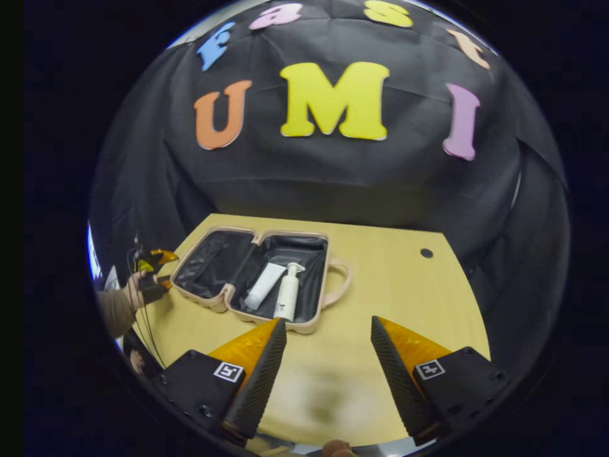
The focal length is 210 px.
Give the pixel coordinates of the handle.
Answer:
[340, 282]

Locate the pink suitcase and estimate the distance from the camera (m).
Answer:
[309, 327], 0.403 m

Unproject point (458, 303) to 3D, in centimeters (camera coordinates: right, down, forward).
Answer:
(44.9, 23.9, 45.1)

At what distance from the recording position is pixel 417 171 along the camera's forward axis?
0.649 meters

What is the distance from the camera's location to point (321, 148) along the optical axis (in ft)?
2.249

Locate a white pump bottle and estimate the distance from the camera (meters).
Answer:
(288, 294), 0.479 meters

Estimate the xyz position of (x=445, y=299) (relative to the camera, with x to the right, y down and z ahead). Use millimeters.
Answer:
(407, 227, 469)

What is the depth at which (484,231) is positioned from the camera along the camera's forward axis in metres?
0.717

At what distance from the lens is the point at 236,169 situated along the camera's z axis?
792 millimetres

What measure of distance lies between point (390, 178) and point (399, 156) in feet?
0.334

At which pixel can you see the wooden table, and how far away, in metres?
(391, 285), 0.544 metres

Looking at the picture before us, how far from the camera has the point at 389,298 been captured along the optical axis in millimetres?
503

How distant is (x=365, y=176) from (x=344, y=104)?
305mm

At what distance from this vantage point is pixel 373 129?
60.3cm

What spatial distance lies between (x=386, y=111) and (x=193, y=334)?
0.943 meters

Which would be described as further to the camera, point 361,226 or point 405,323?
point 361,226

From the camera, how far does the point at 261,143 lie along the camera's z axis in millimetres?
708

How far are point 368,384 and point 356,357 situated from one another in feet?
0.269

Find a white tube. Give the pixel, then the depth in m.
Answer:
[265, 285], 0.519 m

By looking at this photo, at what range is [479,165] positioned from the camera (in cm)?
56.4

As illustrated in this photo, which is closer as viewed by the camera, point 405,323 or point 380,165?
point 405,323

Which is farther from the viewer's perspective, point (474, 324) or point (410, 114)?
point (410, 114)
